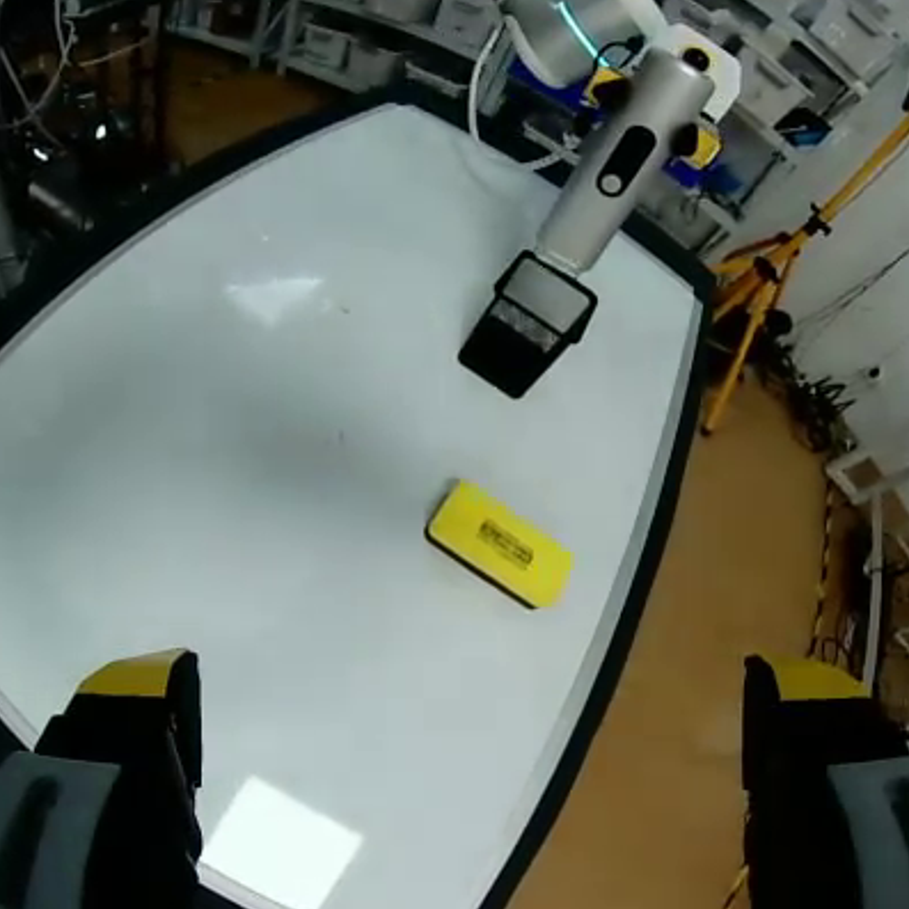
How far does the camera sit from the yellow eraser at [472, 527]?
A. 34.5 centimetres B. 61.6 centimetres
A.
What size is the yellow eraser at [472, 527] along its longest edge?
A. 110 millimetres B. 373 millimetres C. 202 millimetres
A.
